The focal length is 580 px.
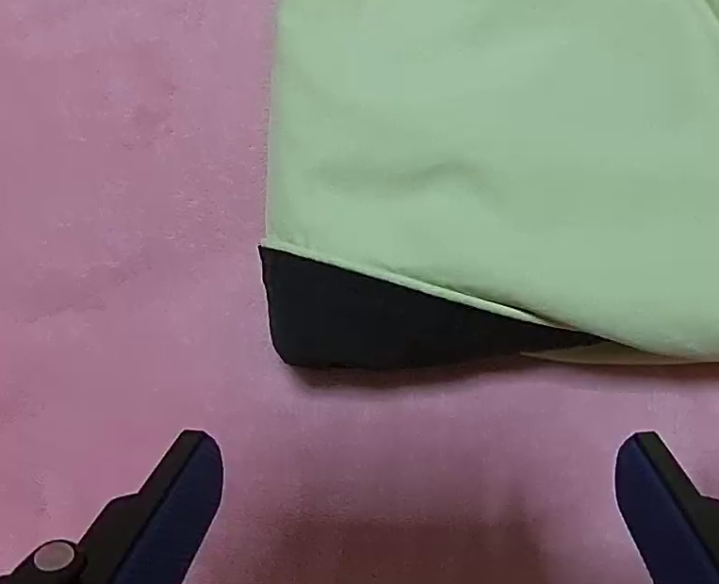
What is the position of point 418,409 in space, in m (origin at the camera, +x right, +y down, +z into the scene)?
(0.021, 0.042, 0.204)

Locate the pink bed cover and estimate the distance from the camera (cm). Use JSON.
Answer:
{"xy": [20, 175], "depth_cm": 23.5}

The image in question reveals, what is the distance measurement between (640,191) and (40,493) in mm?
272

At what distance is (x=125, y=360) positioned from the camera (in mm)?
217

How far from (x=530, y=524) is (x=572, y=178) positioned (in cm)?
12.7

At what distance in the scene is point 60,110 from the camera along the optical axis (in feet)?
0.782

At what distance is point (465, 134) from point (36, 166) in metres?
0.192

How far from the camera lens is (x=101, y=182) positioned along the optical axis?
0.754 feet

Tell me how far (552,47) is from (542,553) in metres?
0.196

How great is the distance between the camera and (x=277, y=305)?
0.650 ft

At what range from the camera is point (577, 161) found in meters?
0.196

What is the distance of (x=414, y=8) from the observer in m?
0.211

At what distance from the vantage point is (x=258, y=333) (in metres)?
0.214

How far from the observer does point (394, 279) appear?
0.191 m

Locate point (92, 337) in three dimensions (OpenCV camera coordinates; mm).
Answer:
(-109, 19, 220)
